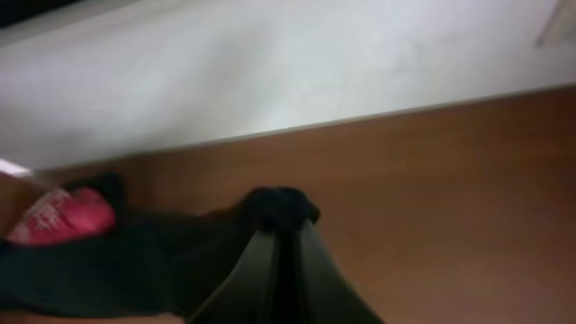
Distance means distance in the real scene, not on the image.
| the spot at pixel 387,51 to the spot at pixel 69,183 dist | 95.3 centimetres. |
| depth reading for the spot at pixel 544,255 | 47.2 centimetres. |
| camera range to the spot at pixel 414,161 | 60.5 centimetres. |
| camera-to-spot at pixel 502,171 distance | 54.7 centimetres. |
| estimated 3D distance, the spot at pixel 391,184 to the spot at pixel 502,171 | 20.1 centimetres. |
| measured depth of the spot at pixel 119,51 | 51.8 centimetres. |
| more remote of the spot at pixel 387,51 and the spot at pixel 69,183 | The spot at pixel 69,183. |
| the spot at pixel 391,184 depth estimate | 59.6 centimetres. |
